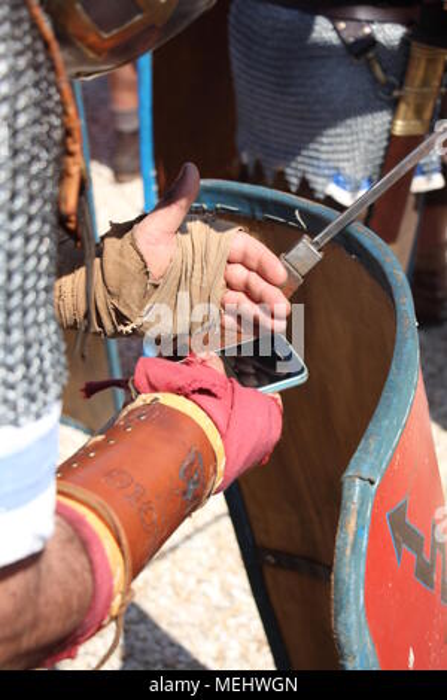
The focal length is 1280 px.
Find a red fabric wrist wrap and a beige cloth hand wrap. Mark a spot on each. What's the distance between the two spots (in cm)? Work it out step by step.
Red fabric wrist wrap: pixel (222, 407), depth ≈ 116.4 cm
Beige cloth hand wrap: pixel (146, 294), depth ≈ 125.6 cm
Gap across the image ≈ 13.0 cm
Depth gap = 125.6 - 116.4 = 9.2 cm
Total distance = √(gap across the image² + depth gap²) = √(13.0² + 9.2²) = 15.9 cm
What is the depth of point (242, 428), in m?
1.162
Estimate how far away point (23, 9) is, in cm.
86.7
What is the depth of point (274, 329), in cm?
127.2
